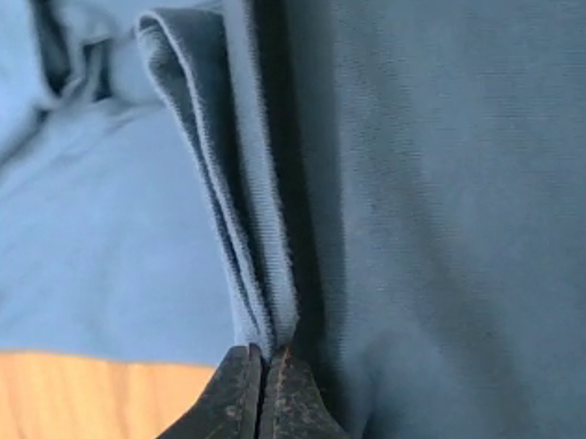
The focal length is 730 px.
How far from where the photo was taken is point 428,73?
18.9 centimetres

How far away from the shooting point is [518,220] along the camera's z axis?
185 mm

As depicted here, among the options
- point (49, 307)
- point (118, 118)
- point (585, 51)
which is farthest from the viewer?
point (49, 307)

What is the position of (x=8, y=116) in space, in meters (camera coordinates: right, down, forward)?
(-0.124, -0.045, 0.322)

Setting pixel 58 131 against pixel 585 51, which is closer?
pixel 585 51

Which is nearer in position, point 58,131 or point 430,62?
point 430,62

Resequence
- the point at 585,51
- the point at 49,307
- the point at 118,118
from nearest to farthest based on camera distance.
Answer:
1. the point at 585,51
2. the point at 118,118
3. the point at 49,307

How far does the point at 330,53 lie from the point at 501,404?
0.336 ft

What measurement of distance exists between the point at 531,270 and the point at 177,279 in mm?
148

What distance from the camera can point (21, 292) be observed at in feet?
1.185

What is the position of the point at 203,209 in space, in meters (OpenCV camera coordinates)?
(-0.033, -0.003, 0.272)

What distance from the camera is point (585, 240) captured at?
0.180 metres

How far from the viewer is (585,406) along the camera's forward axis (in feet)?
0.604

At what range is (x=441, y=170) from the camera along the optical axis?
18.9cm

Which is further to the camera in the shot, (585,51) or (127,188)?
(127,188)

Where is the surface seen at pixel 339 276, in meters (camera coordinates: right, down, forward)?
(0.012, 0.015, 0.188)

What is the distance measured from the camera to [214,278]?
0.274 m

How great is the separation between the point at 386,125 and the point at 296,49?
3.0 cm

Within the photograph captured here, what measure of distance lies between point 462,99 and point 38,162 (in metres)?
0.216

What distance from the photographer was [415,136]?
7.45 inches

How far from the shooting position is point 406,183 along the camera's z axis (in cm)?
18.9

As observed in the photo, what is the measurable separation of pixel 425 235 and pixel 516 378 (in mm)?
45
